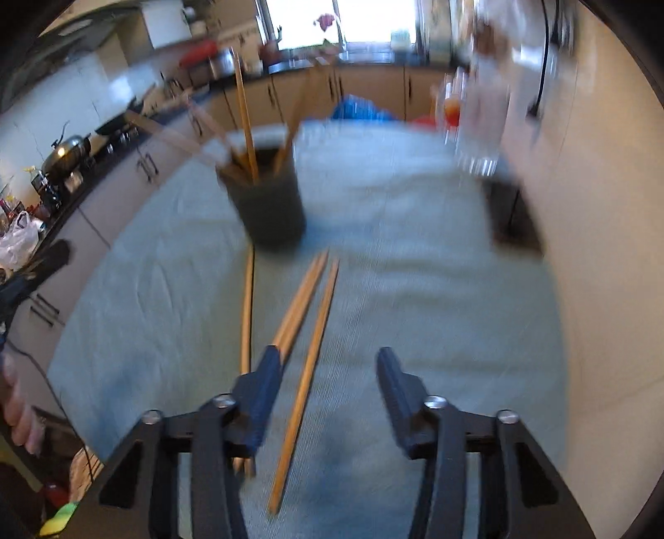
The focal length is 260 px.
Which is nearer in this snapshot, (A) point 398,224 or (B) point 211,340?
(B) point 211,340

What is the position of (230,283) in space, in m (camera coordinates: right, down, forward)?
(-0.105, -0.003, 0.263)

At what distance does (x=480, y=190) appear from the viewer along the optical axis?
29.9cm

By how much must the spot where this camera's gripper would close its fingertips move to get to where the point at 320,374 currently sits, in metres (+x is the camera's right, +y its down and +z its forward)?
(-0.006, 0.034, 0.067)

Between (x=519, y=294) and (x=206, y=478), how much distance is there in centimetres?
28.0

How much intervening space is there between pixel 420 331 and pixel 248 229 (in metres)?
0.201

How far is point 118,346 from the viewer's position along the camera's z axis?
0.233m

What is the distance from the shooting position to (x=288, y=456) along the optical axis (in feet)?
0.525

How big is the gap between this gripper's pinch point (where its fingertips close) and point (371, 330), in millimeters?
90

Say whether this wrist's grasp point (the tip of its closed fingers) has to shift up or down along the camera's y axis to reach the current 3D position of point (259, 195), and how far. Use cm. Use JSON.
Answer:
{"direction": "up", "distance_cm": 12.0}

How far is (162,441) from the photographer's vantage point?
5.7cm

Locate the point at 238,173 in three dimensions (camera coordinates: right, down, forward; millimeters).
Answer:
(-90, -116, 231)

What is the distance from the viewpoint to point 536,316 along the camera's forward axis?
0.188 meters

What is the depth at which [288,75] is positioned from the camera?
1.044 m

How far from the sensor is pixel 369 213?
0.964 ft

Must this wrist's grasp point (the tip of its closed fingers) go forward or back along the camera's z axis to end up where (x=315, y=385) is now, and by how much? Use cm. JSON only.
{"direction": "forward", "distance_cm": 6.2}

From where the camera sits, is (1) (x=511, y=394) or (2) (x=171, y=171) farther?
(2) (x=171, y=171)

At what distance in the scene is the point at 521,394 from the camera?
0.153m

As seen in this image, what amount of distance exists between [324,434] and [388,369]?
0.105 metres

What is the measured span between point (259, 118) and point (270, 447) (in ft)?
5.571

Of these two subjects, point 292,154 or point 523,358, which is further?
point 292,154

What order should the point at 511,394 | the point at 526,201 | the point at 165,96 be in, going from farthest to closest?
the point at 165,96 → the point at 526,201 → the point at 511,394

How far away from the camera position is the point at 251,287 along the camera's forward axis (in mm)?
254

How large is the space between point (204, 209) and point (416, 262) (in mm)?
320

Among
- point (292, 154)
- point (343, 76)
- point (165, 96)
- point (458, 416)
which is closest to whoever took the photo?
point (458, 416)

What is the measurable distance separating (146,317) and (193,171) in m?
0.357

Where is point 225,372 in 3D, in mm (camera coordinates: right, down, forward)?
(-90, 76, 206)
